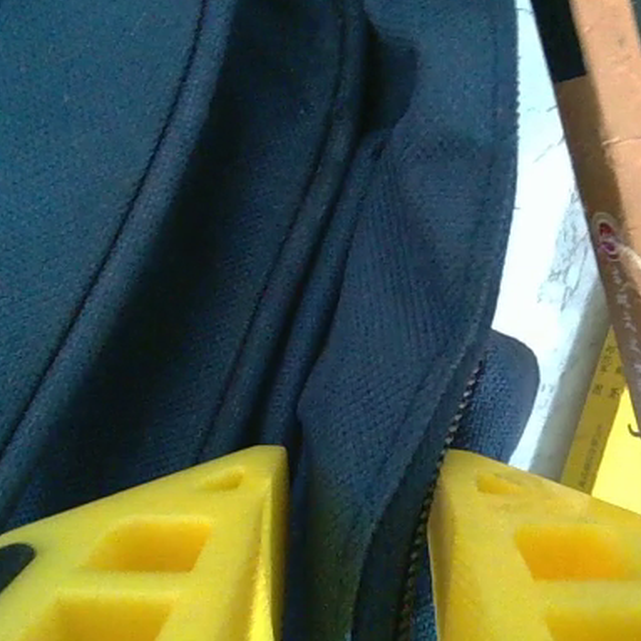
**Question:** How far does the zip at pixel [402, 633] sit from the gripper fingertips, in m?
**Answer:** About 0.020m straight-line.

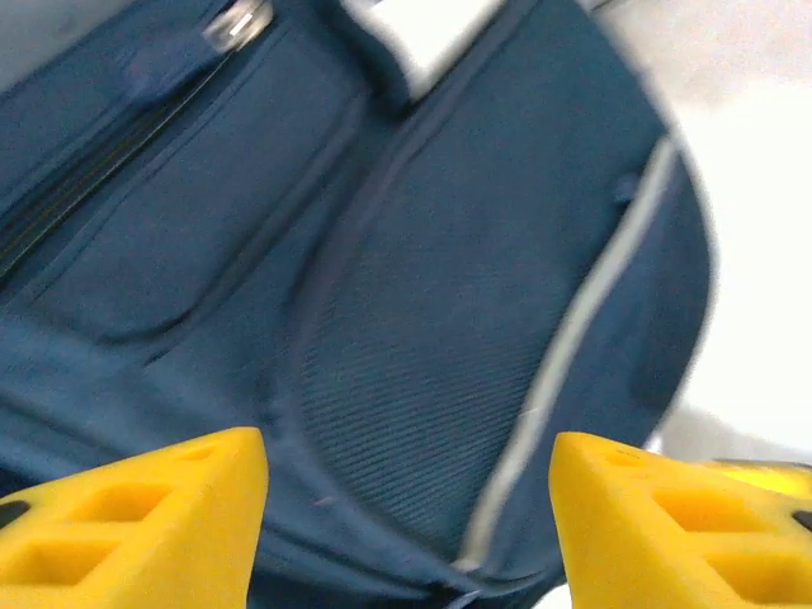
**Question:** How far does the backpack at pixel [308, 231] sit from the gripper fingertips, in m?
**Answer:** About 0.077m straight-line.

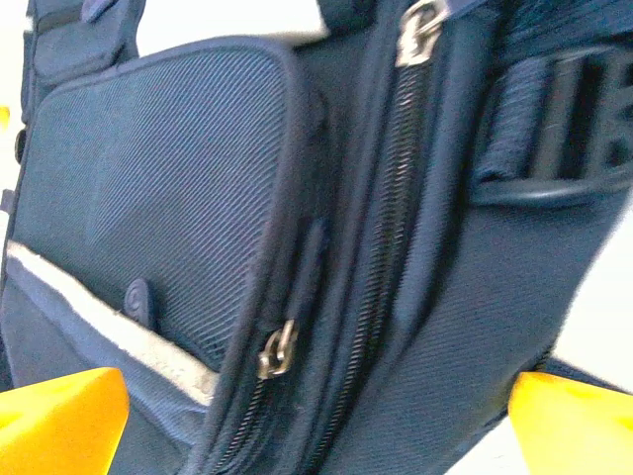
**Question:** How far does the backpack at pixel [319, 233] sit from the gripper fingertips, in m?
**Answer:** About 0.042m straight-line.

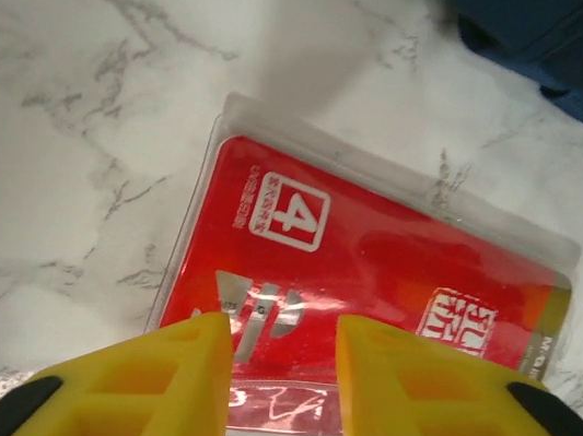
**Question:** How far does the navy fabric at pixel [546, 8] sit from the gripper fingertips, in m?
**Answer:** About 0.103m straight-line.

